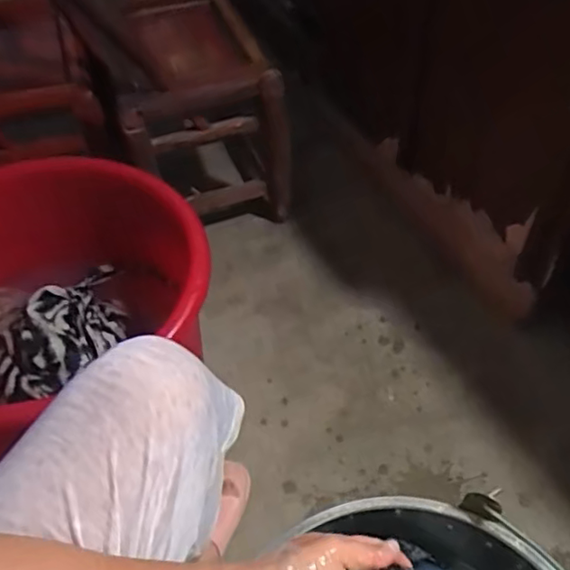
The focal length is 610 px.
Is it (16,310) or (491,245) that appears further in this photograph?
(491,245)

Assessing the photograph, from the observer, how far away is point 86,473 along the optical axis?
40.0 cm

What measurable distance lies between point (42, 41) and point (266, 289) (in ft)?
1.731

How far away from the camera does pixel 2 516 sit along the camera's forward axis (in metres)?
0.391

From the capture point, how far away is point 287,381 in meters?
0.943

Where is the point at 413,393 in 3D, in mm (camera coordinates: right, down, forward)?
(197, 169, 921)

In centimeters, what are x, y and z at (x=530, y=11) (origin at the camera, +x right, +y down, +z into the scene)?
(29.3, -32.2, 74.0)

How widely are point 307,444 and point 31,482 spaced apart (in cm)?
52.5

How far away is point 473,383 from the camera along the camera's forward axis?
3.013ft

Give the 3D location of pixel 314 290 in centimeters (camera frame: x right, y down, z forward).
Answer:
(5.2, 1.4, 106.0)

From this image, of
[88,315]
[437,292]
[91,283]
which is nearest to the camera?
[88,315]

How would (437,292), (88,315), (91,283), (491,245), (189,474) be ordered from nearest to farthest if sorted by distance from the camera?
(189,474) → (88,315) → (91,283) → (491,245) → (437,292)

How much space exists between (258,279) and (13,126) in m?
0.449

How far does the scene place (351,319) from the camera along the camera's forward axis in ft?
3.309

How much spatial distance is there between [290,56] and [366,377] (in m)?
0.635

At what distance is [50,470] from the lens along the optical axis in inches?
15.94

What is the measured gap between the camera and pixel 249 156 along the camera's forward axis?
1248 millimetres

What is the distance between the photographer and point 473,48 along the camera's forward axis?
2.893 ft

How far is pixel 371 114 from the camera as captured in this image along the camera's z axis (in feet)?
3.657

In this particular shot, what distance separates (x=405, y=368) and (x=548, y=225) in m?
0.299

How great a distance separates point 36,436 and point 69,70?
68.8 centimetres

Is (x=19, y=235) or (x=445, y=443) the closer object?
(x=19, y=235)
